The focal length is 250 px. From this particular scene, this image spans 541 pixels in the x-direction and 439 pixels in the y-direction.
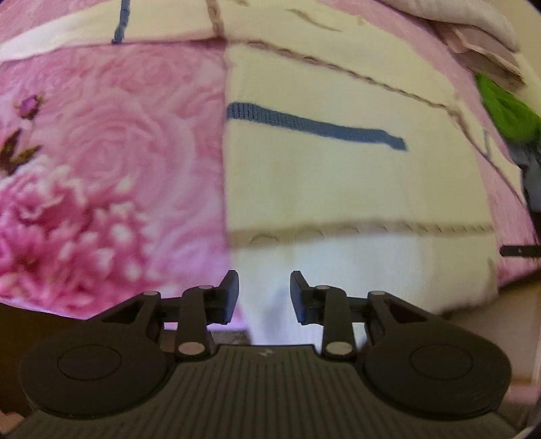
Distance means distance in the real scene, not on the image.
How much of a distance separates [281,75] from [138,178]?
19.0 cm

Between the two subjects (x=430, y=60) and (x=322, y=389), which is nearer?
(x=322, y=389)

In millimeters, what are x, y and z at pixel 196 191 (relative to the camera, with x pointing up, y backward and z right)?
(22, -204, -58)

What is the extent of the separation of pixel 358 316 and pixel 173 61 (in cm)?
30.1

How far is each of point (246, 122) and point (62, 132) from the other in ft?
0.62

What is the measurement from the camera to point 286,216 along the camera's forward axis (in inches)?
7.97

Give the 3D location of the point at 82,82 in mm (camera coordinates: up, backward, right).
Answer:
(154, -200, -209)

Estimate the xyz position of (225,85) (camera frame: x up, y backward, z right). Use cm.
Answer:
(13.9, -23.7, -4.2)

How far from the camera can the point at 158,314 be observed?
0.278 ft

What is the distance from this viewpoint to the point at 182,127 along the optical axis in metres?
0.22

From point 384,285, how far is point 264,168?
0.495 feet

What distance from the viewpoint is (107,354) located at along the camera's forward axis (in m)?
0.05

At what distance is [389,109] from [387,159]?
0.298 ft

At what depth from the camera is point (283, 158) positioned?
0.731ft

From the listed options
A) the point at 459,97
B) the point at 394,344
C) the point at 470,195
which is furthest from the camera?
the point at 459,97

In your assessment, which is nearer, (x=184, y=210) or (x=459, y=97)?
(x=184, y=210)

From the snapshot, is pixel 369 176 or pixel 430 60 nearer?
pixel 369 176

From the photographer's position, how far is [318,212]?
0.692 ft

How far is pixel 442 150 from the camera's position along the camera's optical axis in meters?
0.30

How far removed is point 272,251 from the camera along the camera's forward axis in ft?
0.62

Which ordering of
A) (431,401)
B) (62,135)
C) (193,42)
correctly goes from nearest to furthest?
(431,401), (62,135), (193,42)

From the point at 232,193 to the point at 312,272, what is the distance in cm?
9.0

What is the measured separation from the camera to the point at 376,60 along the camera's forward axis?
1.081ft
